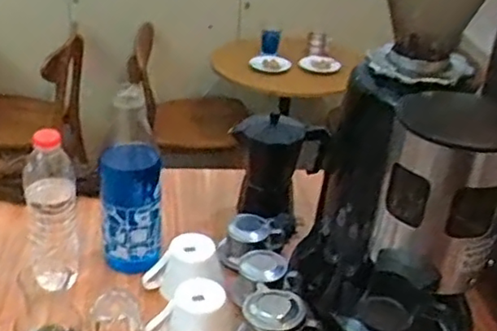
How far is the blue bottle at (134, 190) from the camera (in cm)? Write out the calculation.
Endpoints: (129, 83), (129, 274)
Actual size ≈ 25.1 cm
Size in the image = 274 - 83 = 191 px
Focal length ≈ 630 px
Depth = focal length * actual size / size in the image = 630 * 25.1 / 191 = 82.8 cm
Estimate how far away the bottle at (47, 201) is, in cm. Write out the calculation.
Endpoints: (50, 128), (50, 291)
Actual size ≈ 20.6 cm
Size in the image = 291 - 128 = 163 px
Depth = focal length * actual size / size in the image = 630 * 20.6 / 163 = 79.6 cm
